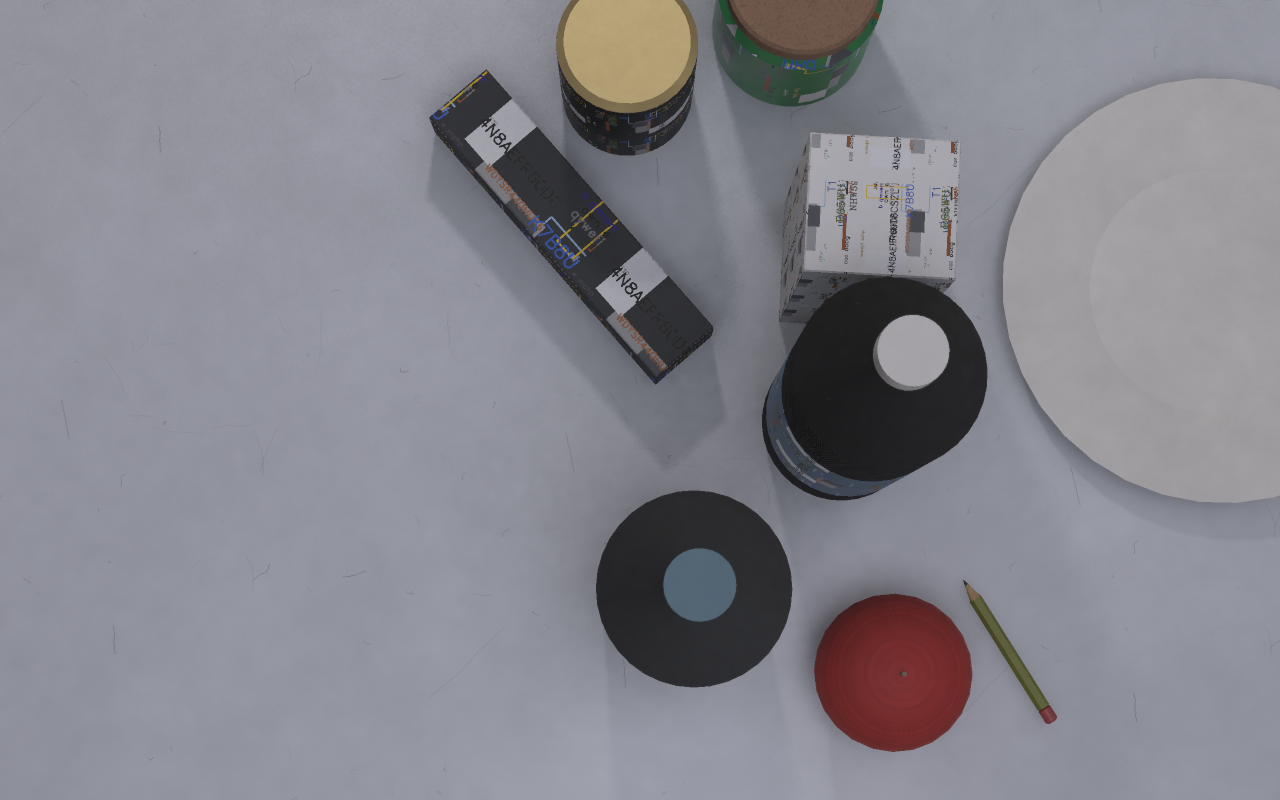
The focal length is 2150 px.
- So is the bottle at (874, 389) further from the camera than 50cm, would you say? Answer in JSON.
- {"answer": true}
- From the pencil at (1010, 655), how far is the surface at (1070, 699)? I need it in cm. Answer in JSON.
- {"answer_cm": 4.2}
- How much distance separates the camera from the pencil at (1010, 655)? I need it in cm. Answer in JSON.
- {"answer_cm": 118.5}
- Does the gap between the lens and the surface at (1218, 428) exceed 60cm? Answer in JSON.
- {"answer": true}
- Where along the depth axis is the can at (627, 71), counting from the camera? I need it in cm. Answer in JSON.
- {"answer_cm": 111.3}
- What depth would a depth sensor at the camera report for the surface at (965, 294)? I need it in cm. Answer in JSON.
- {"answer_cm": 121.3}
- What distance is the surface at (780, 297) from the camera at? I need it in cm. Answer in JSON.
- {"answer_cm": 120.6}
